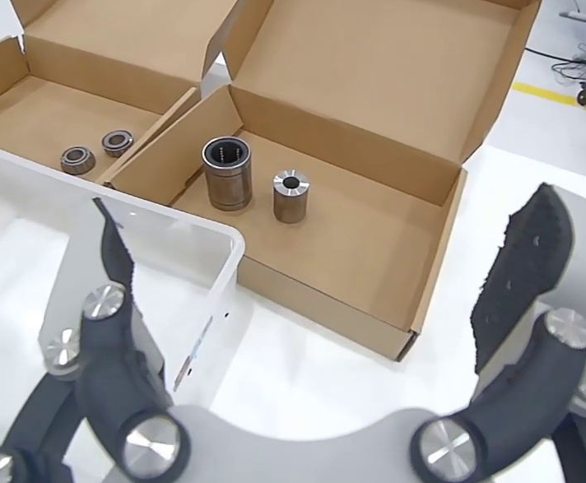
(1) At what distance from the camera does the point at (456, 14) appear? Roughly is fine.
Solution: 411 mm, roughly.
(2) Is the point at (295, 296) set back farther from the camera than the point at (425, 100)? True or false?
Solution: false
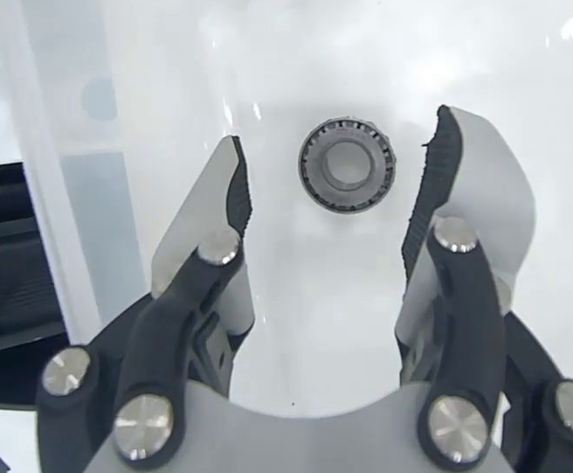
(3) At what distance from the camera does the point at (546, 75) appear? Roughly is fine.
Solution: 144 mm, roughly.
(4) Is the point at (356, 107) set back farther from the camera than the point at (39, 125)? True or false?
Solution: true
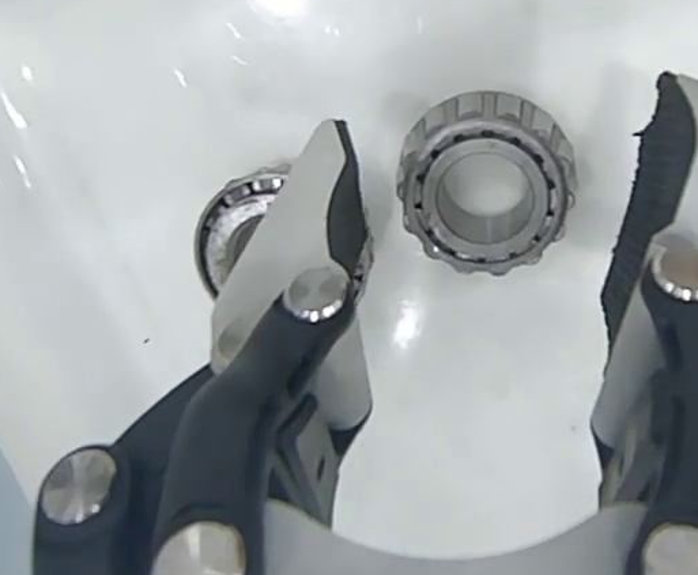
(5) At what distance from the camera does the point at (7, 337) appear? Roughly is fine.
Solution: 190 mm, roughly.
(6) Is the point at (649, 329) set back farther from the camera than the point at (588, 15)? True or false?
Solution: false
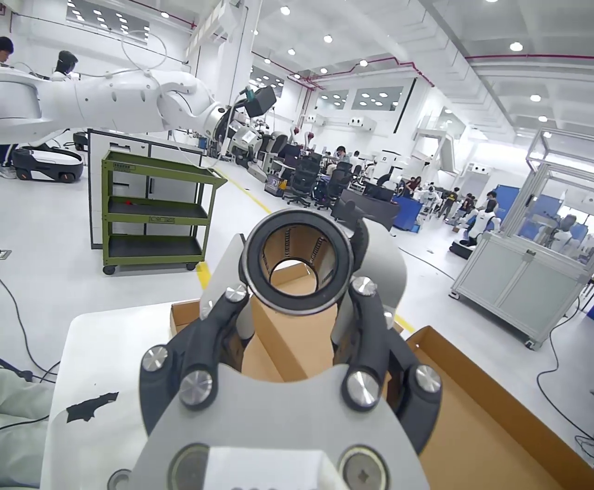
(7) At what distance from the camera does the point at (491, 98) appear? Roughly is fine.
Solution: 4728 mm, roughly.
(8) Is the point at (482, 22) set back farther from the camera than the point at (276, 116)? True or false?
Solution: false
